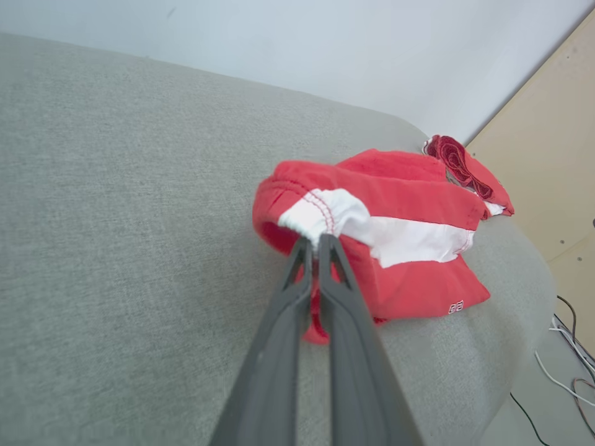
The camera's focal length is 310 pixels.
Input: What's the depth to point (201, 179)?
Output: approx. 218 millimeters
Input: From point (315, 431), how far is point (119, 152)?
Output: approx. 206 millimeters
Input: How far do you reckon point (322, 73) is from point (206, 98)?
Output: approx. 474 millimeters
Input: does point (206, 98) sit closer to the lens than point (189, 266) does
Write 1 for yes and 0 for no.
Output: 0
